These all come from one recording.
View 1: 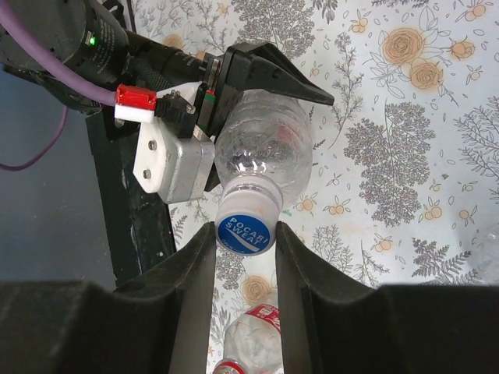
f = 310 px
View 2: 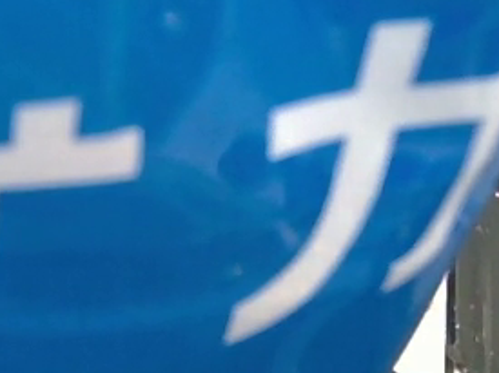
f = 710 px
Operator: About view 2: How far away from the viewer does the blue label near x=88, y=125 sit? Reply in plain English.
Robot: The blue label near x=88, y=125 is at a depth of 4.3 centimetres.
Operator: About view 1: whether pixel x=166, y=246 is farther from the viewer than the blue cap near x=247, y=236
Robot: Yes.
